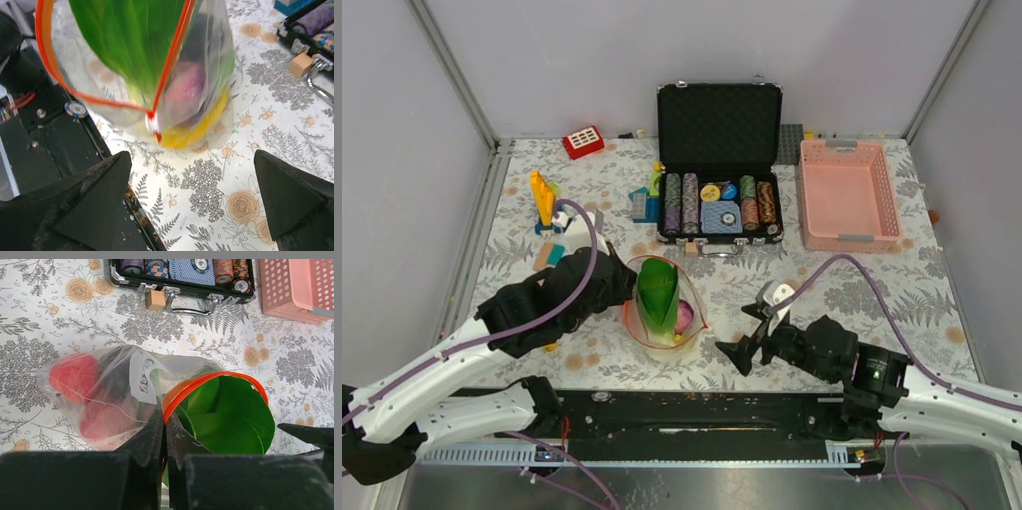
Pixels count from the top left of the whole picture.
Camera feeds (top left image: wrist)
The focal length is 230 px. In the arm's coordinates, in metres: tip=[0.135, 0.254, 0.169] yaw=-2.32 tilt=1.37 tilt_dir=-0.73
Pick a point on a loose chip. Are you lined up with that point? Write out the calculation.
Loose chip: pixel (75, 109)
Going straight down, the gripper lands at: (206, 202)
Error right in the picture ≈ -0.218 m
Error up in the picture ≈ 0.155 m
Picture right, in the arm's axes = (cos(yaw), sin(yaw)) = (cos(-2.32), sin(-2.32)) = (-0.681, -0.732)
Picture up, in the arm's axes = (-sin(yaw), cos(yaw)) = (0.732, -0.681)
Move = error right · picture right + error up · picture up = -0.218 · (-0.681, -0.732) + 0.155 · (0.732, -0.681) = (0.262, 0.054) m
Target = tip + move = (0.135, 0.254) + (0.262, 0.054) = (0.397, 0.308) m
Distance to move = √(0.262² + 0.054²) = 0.268 m
Lined up (within 0.02 m)? 0.268 ≥ 0.02, so no
